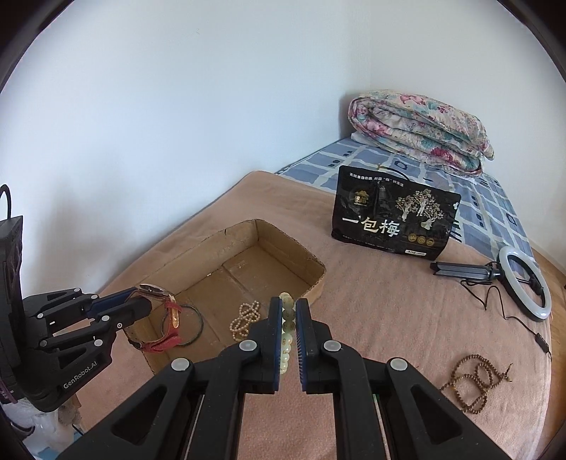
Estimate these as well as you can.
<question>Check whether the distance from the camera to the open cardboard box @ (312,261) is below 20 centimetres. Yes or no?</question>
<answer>No</answer>
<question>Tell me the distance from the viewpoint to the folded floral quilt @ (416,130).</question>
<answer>Around 76.3 centimetres</answer>
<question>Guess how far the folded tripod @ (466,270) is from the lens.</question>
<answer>Around 32.2 centimetres</answer>
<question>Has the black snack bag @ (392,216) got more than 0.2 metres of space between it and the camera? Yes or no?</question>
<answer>Yes</answer>
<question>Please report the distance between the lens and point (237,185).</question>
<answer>Around 56.3 centimetres</answer>
